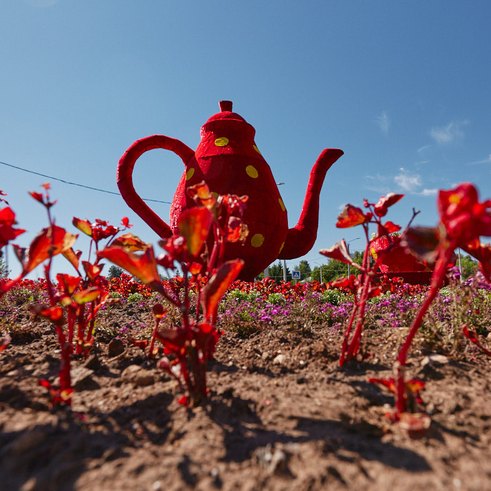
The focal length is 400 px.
Query: Who is nearer to the camera, pixel (x=457, y=218) or pixel (x=216, y=169)?
[1] pixel (x=457, y=218)
[2] pixel (x=216, y=169)
Result: [1]
Query: What's the depth of the teapot handle in this frame?
[1] 2.35 metres
[2] 4.50 metres
[3] 1.23 metres
Result: [2]
Query: How far is pixel (x=257, y=220) from me, looking through this camera?
[1] 8.15 metres
[2] 22.85 metres
[3] 13.65 metres
[4] 4.87 metres
Result: [4]
Query: Estimate how far pixel (x=257, y=220) lies from the teapot handle at pixel (x=128, y=177) in the physical scene.
[1] 0.40 metres
[2] 0.79 metres
[3] 1.54 metres
Result: [3]
Query: In the actual world, pixel (x=216, y=169) is how far from pixel (x=457, y=218)?
[1] 3.74 metres
[2] 2.24 metres
[3] 1.35 metres
Result: [1]
